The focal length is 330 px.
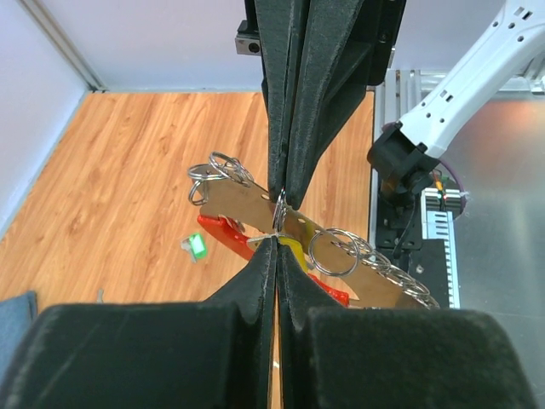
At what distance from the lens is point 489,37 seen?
0.374 m

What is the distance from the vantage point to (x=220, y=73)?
80.1cm

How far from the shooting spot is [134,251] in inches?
23.55

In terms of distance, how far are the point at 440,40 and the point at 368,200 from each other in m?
0.369

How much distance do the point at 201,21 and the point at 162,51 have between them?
0.138 metres

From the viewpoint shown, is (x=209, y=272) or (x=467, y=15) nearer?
(x=209, y=272)

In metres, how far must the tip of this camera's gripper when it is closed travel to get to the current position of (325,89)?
0.071

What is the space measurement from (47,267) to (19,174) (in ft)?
0.807

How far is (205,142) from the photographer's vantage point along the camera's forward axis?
701mm

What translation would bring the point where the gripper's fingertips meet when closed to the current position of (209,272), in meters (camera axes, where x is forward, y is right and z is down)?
(0.408, -0.113, 0.090)

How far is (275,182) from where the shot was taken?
4.92 inches

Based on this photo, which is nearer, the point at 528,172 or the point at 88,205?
the point at 528,172

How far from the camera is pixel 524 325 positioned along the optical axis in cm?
44.9

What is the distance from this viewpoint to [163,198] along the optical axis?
646 mm

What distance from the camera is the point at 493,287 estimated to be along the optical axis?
1.570 ft

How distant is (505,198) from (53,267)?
80.2cm

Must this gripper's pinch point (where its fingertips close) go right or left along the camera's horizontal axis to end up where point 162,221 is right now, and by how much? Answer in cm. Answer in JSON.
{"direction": "left", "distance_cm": 21.5}

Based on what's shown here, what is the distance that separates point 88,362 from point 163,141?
746mm

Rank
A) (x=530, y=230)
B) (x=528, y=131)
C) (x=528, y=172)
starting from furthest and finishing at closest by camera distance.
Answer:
(x=528, y=131) → (x=528, y=172) → (x=530, y=230)

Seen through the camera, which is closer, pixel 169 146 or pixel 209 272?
pixel 209 272

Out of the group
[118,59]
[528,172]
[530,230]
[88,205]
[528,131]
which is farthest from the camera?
[118,59]

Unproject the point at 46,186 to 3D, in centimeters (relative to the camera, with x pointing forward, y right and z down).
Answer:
(71.0, -50.0, -4.6)

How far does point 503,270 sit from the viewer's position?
1.600 ft

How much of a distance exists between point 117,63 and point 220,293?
910mm

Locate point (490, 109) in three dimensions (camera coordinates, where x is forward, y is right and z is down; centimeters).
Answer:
(63.4, 41.1, -18.9)

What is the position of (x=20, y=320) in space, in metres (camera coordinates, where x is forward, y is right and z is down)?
(0.534, -0.419, 0.184)

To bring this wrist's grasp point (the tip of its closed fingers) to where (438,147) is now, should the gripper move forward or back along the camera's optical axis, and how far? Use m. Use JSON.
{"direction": "forward", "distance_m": 0.275}
